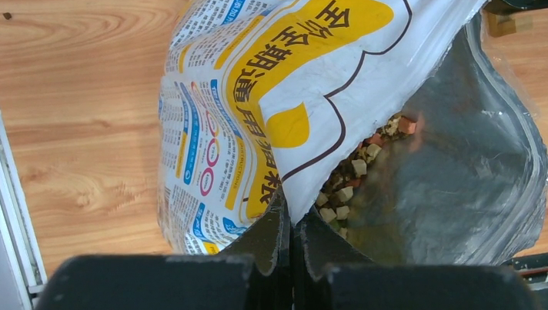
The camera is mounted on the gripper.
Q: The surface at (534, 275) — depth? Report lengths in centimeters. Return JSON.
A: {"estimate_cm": 46.6}
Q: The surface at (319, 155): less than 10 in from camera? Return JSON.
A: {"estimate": true}
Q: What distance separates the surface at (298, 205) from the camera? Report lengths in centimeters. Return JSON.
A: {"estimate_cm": 11.0}
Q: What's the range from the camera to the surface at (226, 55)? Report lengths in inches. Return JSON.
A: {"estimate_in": 6.6}
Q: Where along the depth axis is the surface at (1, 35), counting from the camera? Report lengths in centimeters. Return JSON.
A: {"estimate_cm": 38.9}
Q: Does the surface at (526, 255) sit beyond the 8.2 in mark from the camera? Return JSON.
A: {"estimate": true}
